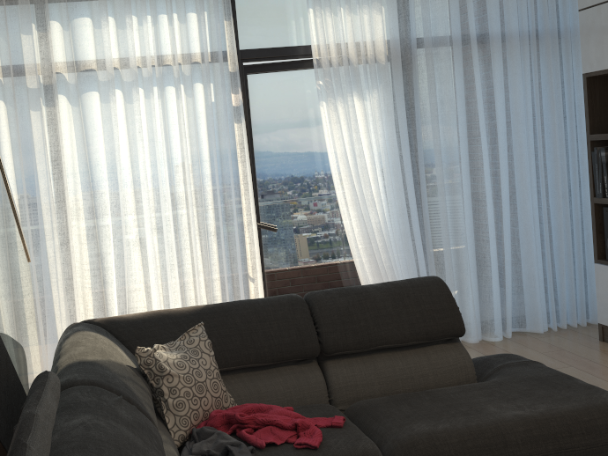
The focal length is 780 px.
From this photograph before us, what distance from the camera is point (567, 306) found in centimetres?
551

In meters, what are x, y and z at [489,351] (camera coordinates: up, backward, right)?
(-0.78, -5.09, 1.17)

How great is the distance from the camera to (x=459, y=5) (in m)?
5.17

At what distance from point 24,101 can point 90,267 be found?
1063mm

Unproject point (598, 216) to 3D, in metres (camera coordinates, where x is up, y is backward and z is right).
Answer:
(0.08, -5.05, 1.84)

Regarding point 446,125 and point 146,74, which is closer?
point 146,74

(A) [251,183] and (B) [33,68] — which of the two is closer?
(B) [33,68]

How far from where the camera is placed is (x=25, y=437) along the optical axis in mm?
1225

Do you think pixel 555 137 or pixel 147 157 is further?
pixel 555 137

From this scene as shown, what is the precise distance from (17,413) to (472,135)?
12.6ft

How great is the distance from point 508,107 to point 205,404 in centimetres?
328

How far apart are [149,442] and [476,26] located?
4.01m

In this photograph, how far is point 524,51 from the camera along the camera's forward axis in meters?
5.23

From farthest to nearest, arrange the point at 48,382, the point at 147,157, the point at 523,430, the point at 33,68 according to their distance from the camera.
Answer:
the point at 147,157 > the point at 33,68 > the point at 523,430 > the point at 48,382

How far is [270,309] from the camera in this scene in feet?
10.9

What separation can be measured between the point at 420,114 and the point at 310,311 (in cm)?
213

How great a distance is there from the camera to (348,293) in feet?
11.3

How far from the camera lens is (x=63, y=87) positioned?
180 inches

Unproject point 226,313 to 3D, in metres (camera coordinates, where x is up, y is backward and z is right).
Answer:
(-0.36, -3.29, -0.33)

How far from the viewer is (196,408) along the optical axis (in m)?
2.86

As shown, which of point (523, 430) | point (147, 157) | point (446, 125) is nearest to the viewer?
point (523, 430)

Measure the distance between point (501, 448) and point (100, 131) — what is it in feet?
9.99

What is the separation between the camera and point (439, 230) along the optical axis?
17.1 feet
